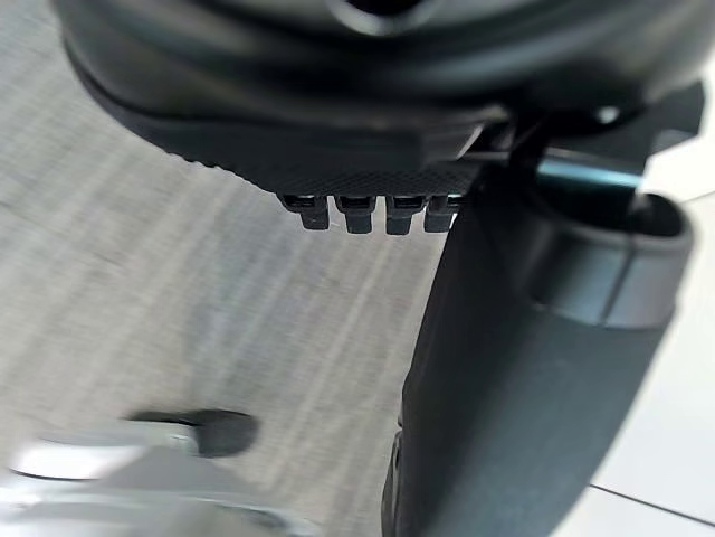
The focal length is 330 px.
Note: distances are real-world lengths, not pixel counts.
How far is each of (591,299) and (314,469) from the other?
25.82 inches

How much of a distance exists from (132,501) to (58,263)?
45.6 centimetres

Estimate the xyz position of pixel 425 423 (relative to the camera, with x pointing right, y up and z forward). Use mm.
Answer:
(10, -25, 60)

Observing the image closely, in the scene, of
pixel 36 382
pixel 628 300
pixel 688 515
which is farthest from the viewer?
pixel 36 382

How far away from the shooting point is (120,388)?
499 mm

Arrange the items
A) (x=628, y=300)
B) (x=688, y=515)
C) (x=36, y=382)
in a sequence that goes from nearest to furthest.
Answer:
1. (x=628, y=300)
2. (x=688, y=515)
3. (x=36, y=382)

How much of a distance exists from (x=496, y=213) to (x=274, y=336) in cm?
58.7

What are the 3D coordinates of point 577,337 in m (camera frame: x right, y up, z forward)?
(0.025, -0.006, 0.040)

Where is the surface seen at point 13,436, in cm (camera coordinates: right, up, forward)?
(-48.9, -20.8, 44.0)

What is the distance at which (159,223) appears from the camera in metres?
0.55

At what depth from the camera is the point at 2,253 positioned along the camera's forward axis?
0.47m

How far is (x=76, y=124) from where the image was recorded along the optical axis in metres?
0.52

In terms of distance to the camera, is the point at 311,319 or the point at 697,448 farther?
the point at 311,319

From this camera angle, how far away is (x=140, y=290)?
52.5cm

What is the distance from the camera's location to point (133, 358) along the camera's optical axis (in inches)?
20.06

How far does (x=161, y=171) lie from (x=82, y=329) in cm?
27.7

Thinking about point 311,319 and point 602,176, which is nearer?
point 602,176

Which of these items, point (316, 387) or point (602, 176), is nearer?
point (602, 176)

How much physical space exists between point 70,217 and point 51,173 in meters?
0.07

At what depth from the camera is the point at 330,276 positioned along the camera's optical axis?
2.153 ft

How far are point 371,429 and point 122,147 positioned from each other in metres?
0.66

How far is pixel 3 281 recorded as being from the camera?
18.16 inches

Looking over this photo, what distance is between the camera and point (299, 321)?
0.61 meters
